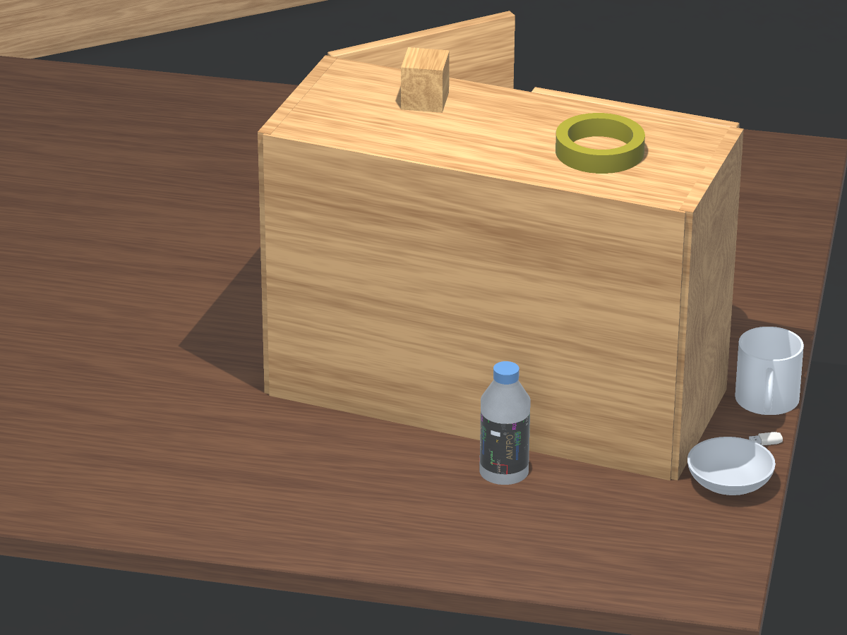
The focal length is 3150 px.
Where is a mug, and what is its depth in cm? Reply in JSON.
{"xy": [769, 370], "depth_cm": 381.3}
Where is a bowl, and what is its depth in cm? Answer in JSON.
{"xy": [730, 465], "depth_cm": 375.6}
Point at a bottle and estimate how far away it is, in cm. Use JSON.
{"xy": [505, 427], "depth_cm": 368.5}
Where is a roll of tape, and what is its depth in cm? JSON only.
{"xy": [600, 157], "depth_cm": 361.0}
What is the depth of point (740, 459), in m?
3.76
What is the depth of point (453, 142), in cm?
368.2
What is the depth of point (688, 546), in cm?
362.4
